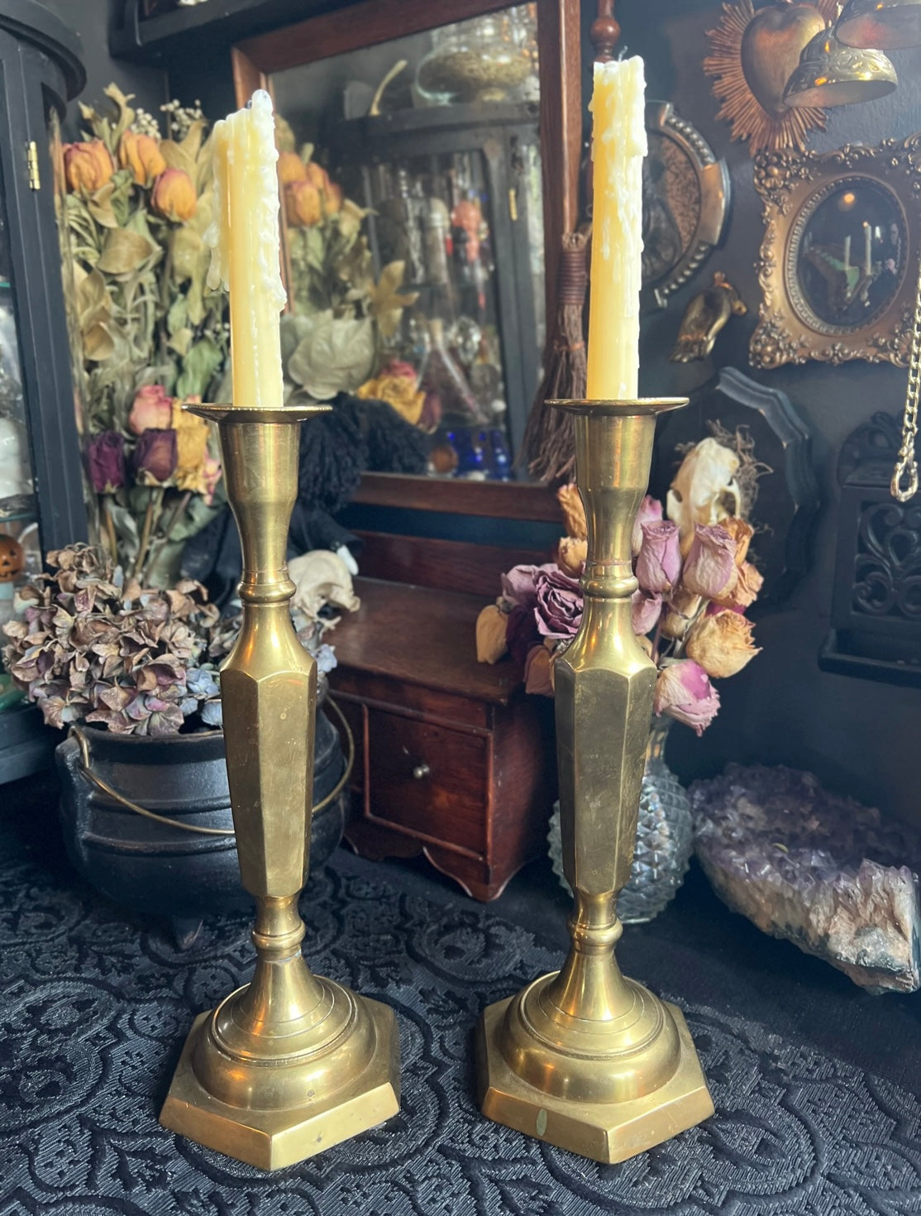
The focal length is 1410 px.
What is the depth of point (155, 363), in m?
0.901
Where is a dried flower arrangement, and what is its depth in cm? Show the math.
Pixel: (146, 326)
Endpoints: (113, 85), (160, 585)
Span in the image = √((160 - 113)² + (585 - 85)²) = 502 px
Physical span ≈ 31.2 cm
Distance = focal length × physical span / span in the image = 1410 × 31.2 / 502 = 87.6 cm
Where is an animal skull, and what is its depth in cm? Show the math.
Pixel: (705, 488)
Endpoints: (682, 540), (722, 444)
Span in the image = √((722 - 682)² + (540 - 444)²) = 104 px
Physical span ≈ 5.5 cm
Distance = focal length × physical span / span in the image = 1410 × 5.5 / 104 = 74.6 cm
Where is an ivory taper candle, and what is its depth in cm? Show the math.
Pixel: (616, 230)
Endpoints: (613, 400), (621, 59)
Span in the image = √((621 - 613)² + (400 - 59)²) = 341 px
Physical span ≈ 13.1 cm
Distance = focal length × physical span / span in the image = 1410 × 13.1 / 341 = 54.2 cm
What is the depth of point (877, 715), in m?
0.772
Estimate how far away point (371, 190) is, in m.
0.886
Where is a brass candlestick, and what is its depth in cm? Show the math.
Pixel: (586, 1007)
Endpoints: (586, 1153), (616, 405)
Span in the image = √((616 - 586)² + (1153 - 405)²) = 749 px
Physical span ≈ 31.8 cm
Distance = focal length × physical span / span in the image = 1410 × 31.8 / 749 = 59.9 cm
